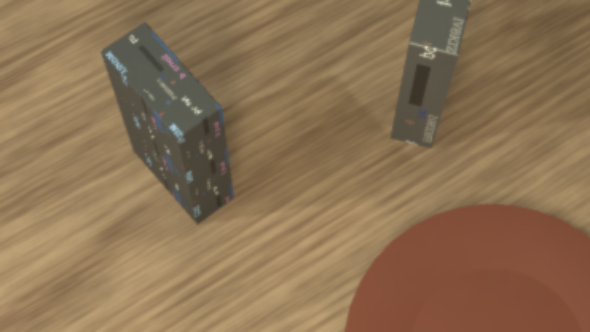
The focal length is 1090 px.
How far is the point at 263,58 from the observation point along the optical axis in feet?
3.334

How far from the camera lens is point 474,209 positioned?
3.088 ft

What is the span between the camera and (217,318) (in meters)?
0.919

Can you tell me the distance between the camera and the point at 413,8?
103.9cm

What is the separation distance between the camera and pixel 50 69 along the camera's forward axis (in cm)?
101.0
